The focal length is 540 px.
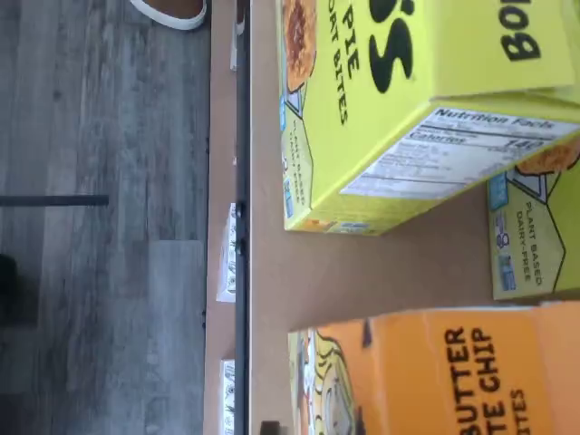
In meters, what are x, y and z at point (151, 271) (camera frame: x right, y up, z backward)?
(-0.254, -0.076, -0.953)

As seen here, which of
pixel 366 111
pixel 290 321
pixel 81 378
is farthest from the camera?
pixel 81 378

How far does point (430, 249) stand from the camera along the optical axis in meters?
0.279

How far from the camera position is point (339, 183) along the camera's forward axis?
19.1cm

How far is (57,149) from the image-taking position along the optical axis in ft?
3.193

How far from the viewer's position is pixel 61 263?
930 mm

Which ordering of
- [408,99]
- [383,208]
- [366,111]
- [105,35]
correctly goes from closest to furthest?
[408,99], [366,111], [383,208], [105,35]

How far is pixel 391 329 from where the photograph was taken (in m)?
0.112

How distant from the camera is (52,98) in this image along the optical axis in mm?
993

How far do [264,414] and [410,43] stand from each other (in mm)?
176

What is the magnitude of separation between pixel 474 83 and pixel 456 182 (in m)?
0.066

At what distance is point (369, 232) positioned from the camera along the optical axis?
26.6 centimetres

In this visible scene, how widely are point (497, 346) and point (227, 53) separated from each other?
0.955m

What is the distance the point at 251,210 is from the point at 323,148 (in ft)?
0.247

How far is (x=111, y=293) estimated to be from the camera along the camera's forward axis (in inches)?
36.74

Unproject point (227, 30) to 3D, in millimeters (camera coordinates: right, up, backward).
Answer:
(-127, 359, -1000)

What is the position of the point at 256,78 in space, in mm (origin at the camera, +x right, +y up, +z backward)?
(-21, 77, -285)

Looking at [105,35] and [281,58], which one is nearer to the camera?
[281,58]

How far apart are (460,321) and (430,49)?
0.063 meters

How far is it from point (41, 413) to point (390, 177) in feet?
2.870

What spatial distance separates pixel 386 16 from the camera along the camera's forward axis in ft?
0.488

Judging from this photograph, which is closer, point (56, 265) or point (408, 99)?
point (408, 99)
